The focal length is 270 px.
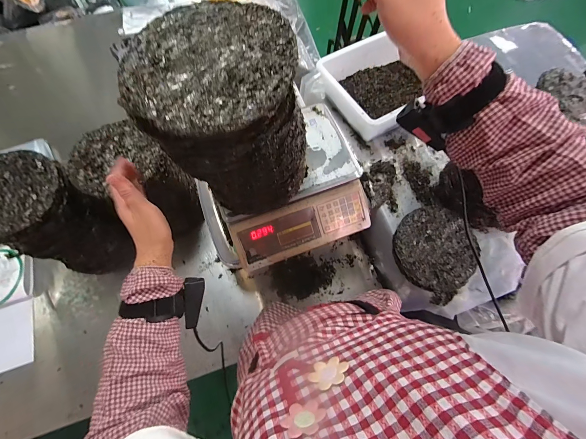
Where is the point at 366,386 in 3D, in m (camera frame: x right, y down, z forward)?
(0.068, 0.154, 0.250)

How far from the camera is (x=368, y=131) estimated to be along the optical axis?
72.7 centimetres

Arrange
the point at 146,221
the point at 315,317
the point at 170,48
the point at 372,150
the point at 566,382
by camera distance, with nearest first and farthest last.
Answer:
the point at 566,382 < the point at 170,48 < the point at 146,221 < the point at 315,317 < the point at 372,150

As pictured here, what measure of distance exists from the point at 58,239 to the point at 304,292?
0.609 meters

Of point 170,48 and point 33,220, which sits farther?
point 33,220

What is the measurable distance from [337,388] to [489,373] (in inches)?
5.14

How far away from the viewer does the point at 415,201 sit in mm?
722

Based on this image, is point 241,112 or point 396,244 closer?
point 241,112

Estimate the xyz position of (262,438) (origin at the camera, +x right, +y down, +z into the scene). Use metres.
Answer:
(-0.027, 0.194, 0.240)

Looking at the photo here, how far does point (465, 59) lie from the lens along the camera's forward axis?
9.99 inches

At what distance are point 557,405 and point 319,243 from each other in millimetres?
481

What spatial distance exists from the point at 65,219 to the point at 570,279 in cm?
81.9

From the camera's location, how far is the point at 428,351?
266mm

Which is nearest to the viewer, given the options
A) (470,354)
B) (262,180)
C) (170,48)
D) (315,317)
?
(470,354)

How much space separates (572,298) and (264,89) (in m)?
0.338

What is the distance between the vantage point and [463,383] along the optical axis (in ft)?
0.741

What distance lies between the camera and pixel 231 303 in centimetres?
76.7

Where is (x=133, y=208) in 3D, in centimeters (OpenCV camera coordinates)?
(-21.1, -1.5, 35.9)

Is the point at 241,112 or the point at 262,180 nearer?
the point at 241,112

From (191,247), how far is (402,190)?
24.83 inches

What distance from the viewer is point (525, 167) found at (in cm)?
27.5

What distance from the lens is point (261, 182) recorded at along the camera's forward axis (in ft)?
1.439

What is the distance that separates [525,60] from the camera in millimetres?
1029
